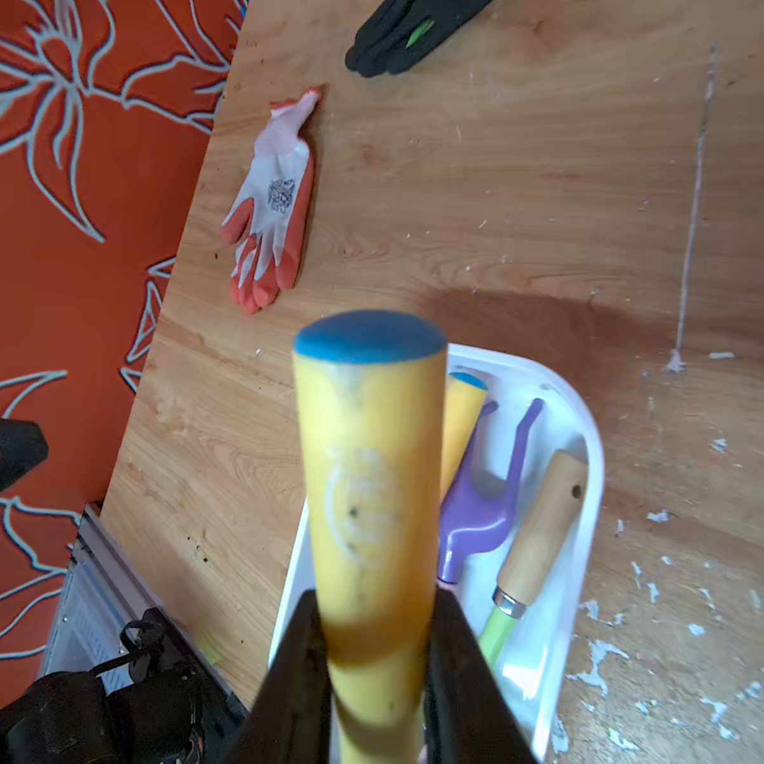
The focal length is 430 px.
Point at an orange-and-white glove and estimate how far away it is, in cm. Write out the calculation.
Position in the image: (268, 213)
Edges: (250, 313), (282, 104)
Apparent span = √((282 − 250)² + (313 − 104)²) = 211 px
Actual span ≈ 21.0 cm
Distance from the camera = focal length × actual span / apparent span = 430 × 21.0 / 211 = 42.8 cm
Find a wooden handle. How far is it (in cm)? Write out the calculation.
Position in the image: (561, 500)
Edges: (512, 598), (578, 459)
Apparent span = √((578 − 512)² + (598 − 459)²) = 154 px
Actual span ≈ 7.8 cm
Distance from the camera = focal length × actual span / apparent span = 430 × 7.8 / 154 = 21.8 cm
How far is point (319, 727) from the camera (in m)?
0.065
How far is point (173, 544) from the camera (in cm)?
46.0
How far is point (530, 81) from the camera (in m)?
0.310
